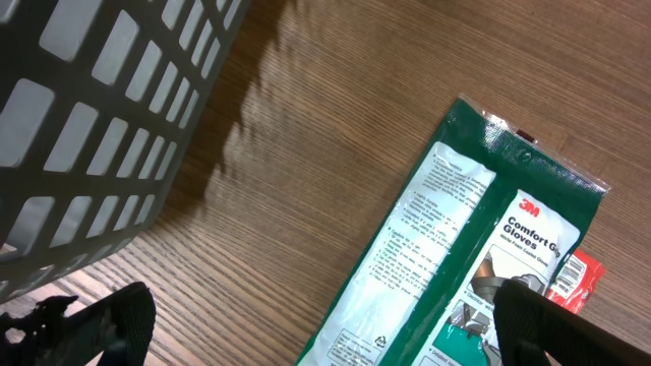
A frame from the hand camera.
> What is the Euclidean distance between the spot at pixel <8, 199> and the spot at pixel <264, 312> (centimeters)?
18.5 centimeters.
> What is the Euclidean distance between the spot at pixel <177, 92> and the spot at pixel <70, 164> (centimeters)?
7.6 centimeters.
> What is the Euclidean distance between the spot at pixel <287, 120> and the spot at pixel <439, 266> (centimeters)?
16.2 centimeters.
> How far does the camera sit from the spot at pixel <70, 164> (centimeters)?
12.7 centimeters.
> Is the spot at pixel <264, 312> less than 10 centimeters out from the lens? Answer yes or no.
No.
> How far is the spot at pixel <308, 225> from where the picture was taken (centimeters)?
26.0 centimeters.
